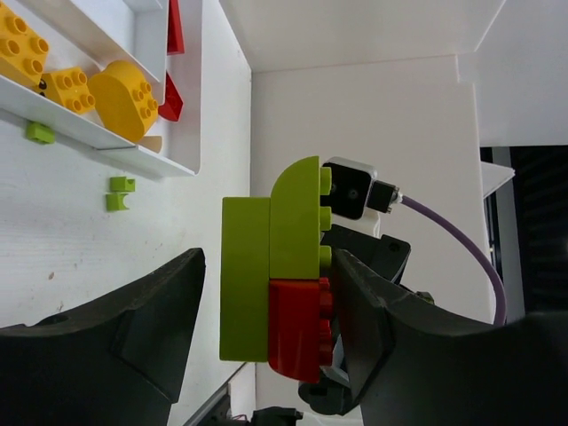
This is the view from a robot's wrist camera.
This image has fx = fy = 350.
**Question:** When the yellow brick at (127, 106) and the green brick at (245, 215) are slid together sideways, which edge of the yellow brick at (127, 106) makes contact, right or left?
**Answer:** right

**Question:** Would an on-camera flash light the yellow brick at (127, 106) less strongly than the green brick at (245, 215)?
**Answer:** yes

**Question:** Dragging the mouse pointer from the green brick at (245, 215) to the yellow brick at (127, 106) in this image, which way would it move, left or right?
**Answer:** left

**Question:** If the green brick at (245, 215) were perfectly sharp in this shot, would any blur on the yellow brick at (127, 106) come from it being behind the focus or in front of the focus?
**Answer:** behind the focus

